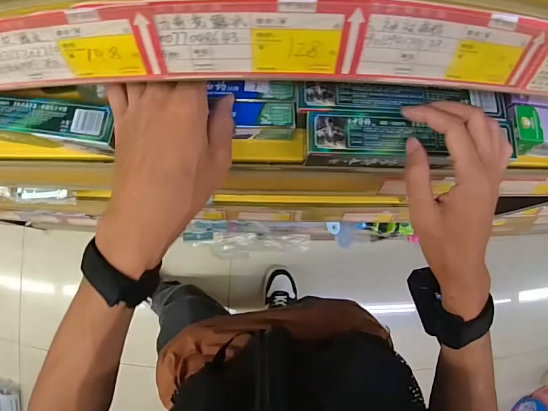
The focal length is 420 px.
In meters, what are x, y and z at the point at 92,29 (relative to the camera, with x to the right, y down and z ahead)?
(-0.059, -0.058, 0.120)

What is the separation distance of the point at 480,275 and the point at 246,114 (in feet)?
0.812

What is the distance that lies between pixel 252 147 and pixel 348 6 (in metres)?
0.273

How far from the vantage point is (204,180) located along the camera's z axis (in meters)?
0.283

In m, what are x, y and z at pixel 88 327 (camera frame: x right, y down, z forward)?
(-0.134, 0.094, 0.278)

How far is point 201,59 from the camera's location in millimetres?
138

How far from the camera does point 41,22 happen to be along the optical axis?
0.114 metres

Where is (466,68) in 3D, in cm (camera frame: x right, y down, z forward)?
(7.5, -4.9, 14.0)

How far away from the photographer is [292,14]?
4.71 inches

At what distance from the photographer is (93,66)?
0.137 meters

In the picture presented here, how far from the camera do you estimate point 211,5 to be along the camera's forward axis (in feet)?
0.378

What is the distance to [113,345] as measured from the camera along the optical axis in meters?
0.295

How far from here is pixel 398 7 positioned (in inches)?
4.61

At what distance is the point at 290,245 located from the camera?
3.788ft

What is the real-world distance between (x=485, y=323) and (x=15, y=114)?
0.469 metres
